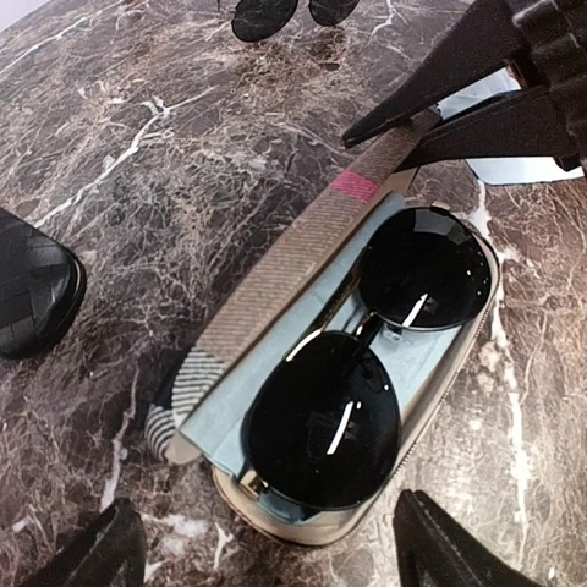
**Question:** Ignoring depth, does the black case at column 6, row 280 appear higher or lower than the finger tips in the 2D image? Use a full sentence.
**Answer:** In the 2D image, the black case at column 6, row 280 appears higher than the finger tips.

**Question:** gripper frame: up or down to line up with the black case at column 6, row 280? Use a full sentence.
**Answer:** For pointing at the black case at column 6, row 280, the required vertical shift in the end effector's frame is up.

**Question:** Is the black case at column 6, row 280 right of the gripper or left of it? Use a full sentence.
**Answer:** Compared with the jaws, the black case at column 6, row 280 is off to the left.

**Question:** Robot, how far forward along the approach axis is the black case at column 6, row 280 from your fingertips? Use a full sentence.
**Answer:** The remaining forward travel before the fingers are even with the black case at column 6, row 280 is 0.086 meters.

